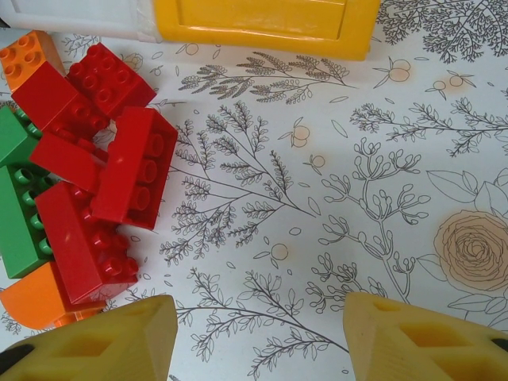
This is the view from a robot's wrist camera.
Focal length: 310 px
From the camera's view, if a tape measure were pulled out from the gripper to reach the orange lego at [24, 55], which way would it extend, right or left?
left
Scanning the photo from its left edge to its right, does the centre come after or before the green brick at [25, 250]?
after
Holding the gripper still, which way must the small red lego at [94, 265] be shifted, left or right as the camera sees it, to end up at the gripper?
right
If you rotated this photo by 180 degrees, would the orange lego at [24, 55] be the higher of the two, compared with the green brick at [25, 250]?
no
